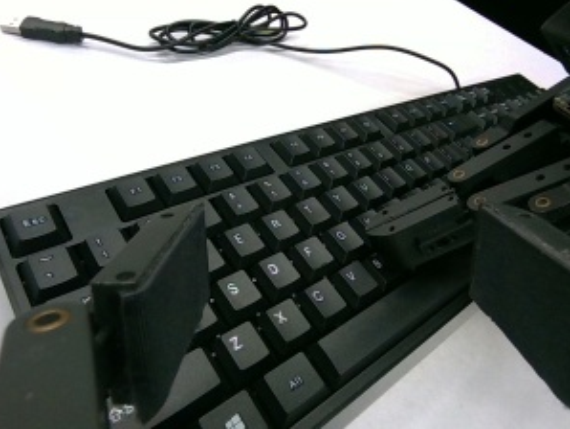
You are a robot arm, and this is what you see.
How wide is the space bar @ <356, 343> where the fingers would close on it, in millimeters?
17 millimeters.

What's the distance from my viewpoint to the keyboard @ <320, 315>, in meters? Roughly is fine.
0.16 meters.

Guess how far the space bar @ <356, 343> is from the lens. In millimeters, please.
157 millimeters.

